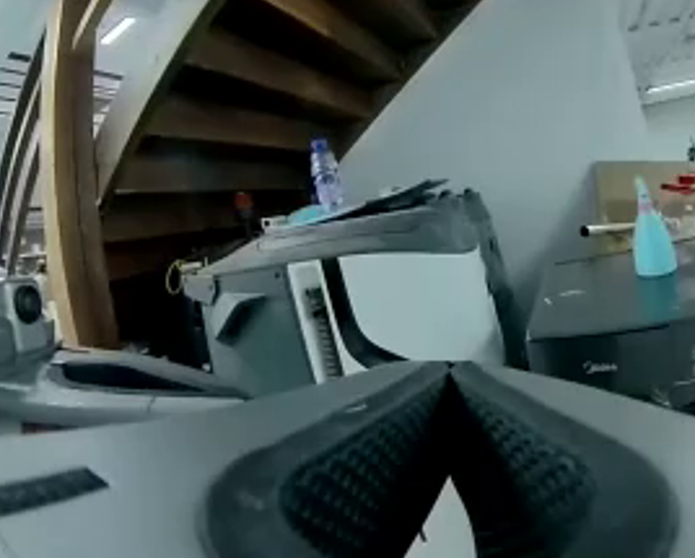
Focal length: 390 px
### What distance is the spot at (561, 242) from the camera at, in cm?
176.7cm.

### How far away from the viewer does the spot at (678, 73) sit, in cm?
288.9cm.

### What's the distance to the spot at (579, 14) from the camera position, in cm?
143.0cm.

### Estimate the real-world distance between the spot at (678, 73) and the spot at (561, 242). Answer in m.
3.427m.

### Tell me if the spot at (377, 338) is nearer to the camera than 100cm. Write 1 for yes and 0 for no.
1

